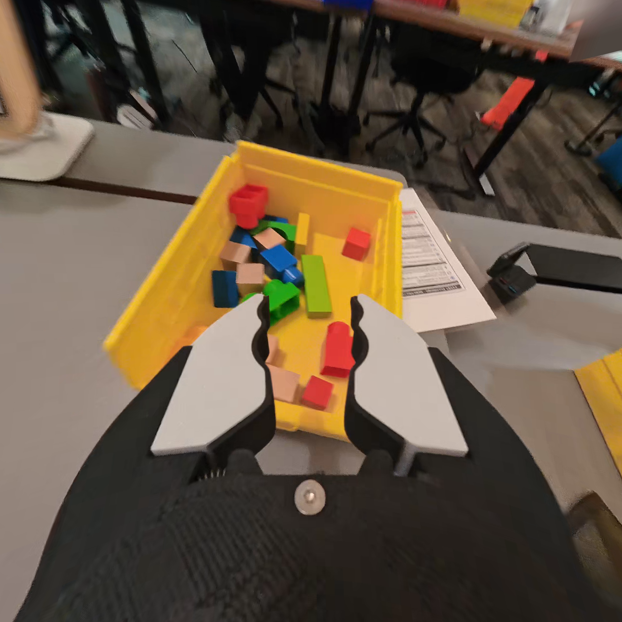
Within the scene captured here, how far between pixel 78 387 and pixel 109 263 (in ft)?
0.508

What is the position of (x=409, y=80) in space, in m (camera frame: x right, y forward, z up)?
(0.592, 1.633, 1.405)

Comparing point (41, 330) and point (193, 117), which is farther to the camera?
point (193, 117)

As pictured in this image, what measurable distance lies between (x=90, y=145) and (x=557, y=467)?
2.769 ft

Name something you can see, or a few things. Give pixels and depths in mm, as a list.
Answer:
- red peg-shaped block [336, 350]: 280 mm
- printed sheet [435, 291]: 388 mm

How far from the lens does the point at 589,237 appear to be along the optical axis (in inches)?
25.40

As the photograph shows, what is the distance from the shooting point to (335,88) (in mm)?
2423

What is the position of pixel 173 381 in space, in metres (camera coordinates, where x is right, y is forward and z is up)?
(-0.041, 0.078, -0.021)

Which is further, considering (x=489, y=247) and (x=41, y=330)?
(x=489, y=247)

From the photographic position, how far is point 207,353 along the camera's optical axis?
0.291 ft

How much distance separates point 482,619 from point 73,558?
0.214 ft

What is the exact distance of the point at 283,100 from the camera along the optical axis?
2119 millimetres

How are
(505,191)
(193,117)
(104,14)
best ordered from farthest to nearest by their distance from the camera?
1. (505,191)
2. (193,117)
3. (104,14)

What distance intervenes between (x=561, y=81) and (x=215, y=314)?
2027 millimetres

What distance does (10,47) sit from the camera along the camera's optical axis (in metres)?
0.255

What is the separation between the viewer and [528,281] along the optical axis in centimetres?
45.7

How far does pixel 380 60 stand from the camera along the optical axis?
288.4 centimetres

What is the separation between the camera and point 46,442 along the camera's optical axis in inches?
9.03
